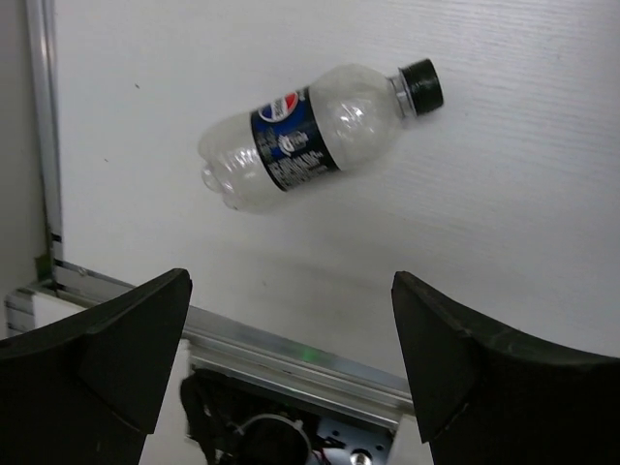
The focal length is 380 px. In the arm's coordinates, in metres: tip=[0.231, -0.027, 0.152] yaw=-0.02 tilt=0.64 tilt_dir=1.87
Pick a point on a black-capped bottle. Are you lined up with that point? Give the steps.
Black-capped bottle: pixel (312, 138)
Where the gripper would land if lowered straight down: (341, 205)
Error right in the picture: about -0.010 m
Error up in the picture: about 0.051 m
Picture right, in the arm's axes = (cos(yaw), sin(yaw)) = (cos(-0.02), sin(-0.02)) = (1.000, -0.020)
Picture up, in the arm's axes = (-sin(yaw), cos(yaw)) = (0.020, 1.000)
Move = error right * picture right + error up * picture up = -0.010 * (1.000, -0.020) + 0.051 * (0.020, 1.000) = (-0.009, 0.051) m
New position = tip + move = (0.231, -0.027) + (-0.009, 0.051) = (0.222, 0.024) m
Distance to move = sqrt((-0.009)^2 + 0.051^2) = 0.052 m
Lined up (within 0.02 m)? 0.052 >= 0.02, so no
